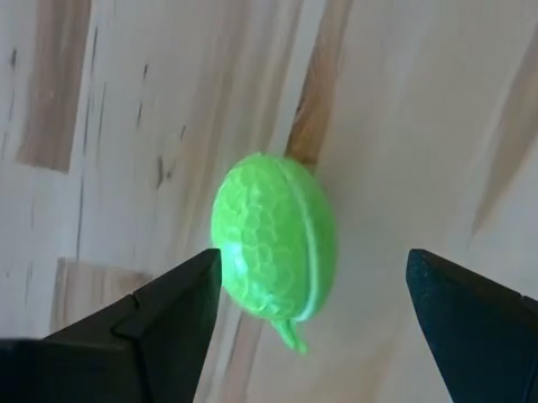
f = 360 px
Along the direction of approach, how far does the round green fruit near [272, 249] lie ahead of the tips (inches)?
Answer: 0.7 inches
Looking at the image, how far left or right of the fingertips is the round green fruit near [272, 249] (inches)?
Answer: left 0.6 inches
